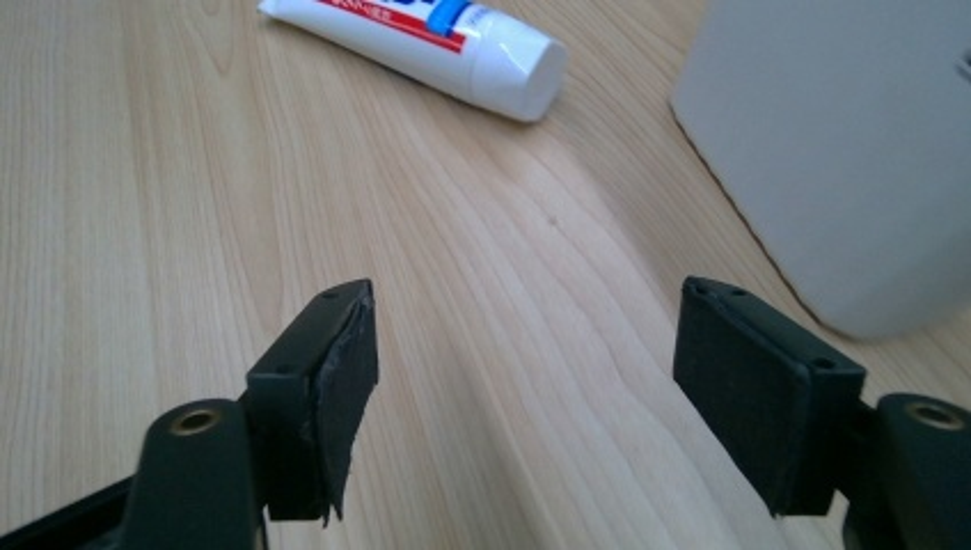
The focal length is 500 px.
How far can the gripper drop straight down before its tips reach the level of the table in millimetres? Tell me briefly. The tips are 64 mm up.
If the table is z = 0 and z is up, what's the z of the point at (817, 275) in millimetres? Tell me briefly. Its height is 16 mm.
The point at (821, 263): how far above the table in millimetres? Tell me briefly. Its height is 20 mm.
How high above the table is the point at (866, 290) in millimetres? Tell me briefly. It's 29 mm up.
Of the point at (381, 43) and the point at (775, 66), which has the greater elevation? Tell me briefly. It's the point at (775, 66).
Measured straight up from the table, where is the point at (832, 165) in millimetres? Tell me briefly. Its height is 48 mm.
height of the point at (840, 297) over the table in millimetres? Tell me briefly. Its height is 18 mm.
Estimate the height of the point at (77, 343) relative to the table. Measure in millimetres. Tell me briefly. It's 0 mm up.
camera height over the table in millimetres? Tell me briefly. It's 165 mm up.
